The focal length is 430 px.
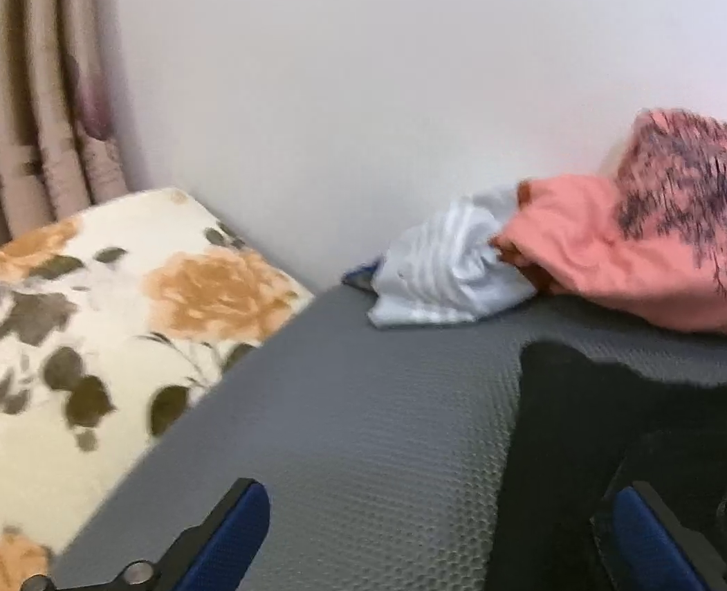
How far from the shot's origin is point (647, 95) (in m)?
0.348

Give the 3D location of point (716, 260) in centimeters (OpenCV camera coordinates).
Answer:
(24.9, -3.6, 23.1)

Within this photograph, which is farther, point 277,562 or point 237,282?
point 237,282

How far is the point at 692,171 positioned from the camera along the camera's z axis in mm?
263

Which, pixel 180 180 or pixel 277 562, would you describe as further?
pixel 180 180

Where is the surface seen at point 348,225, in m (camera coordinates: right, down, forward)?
(-0.022, -0.097, 0.593)

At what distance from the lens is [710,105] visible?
313 millimetres

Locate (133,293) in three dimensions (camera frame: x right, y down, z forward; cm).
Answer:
(-26.7, -1.2, 44.2)

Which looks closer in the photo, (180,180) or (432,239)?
(432,239)

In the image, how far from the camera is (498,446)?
238 millimetres

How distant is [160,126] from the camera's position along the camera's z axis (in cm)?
67.0

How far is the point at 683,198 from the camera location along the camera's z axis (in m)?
0.267

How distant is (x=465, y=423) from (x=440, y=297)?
0.148m

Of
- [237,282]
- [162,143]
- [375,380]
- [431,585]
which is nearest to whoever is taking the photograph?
[431,585]

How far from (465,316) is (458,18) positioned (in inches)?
13.22

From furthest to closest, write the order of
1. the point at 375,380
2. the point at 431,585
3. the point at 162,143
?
the point at 162,143, the point at 375,380, the point at 431,585

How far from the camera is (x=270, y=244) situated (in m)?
0.670

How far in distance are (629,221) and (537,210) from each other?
8.2cm

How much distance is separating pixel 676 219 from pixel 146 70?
2.678 ft

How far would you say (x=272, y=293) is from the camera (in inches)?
21.27

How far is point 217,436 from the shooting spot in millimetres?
319

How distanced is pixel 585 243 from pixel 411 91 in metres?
0.282

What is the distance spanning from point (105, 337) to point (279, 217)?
32.9cm
